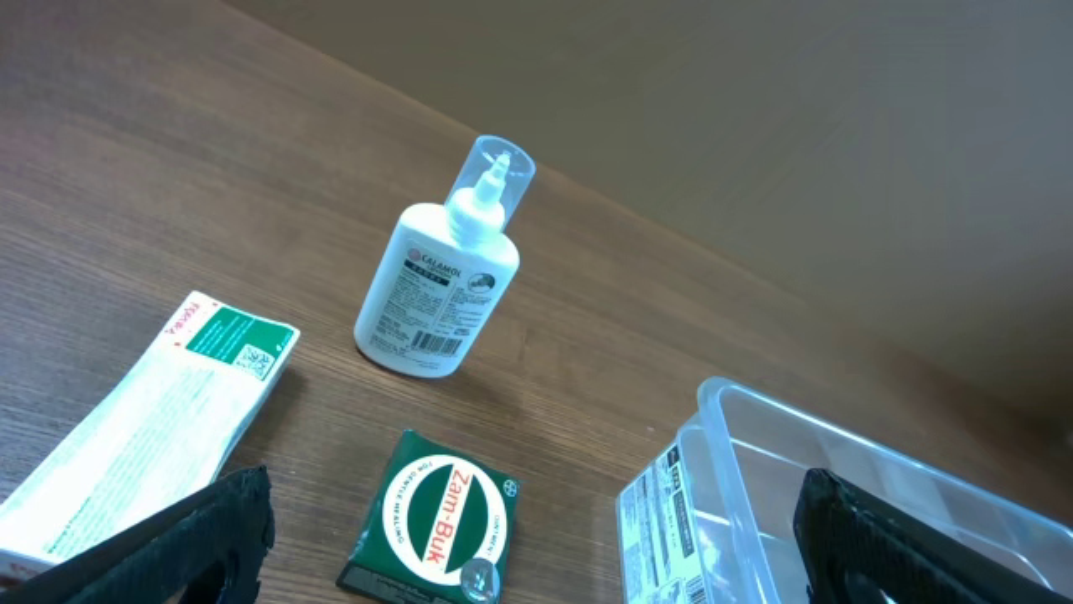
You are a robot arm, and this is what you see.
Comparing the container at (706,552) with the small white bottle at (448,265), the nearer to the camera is the container.
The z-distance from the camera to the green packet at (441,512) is 9.1 inches.
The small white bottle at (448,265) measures 2.4 inches across.
